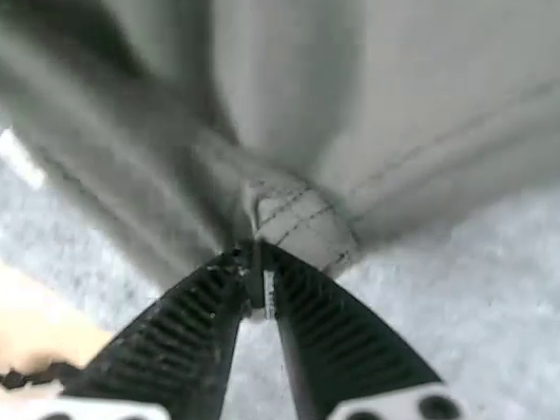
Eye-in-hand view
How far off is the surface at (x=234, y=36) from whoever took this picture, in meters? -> 0.117 meters
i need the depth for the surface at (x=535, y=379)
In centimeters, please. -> 15.9 centimeters
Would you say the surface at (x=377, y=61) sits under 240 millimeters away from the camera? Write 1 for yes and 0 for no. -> 1
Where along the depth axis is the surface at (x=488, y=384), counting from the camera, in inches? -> 6.3 inches
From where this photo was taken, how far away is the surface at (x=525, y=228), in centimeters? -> 13.0 centimeters
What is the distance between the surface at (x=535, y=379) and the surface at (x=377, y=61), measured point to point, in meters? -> 0.119 meters
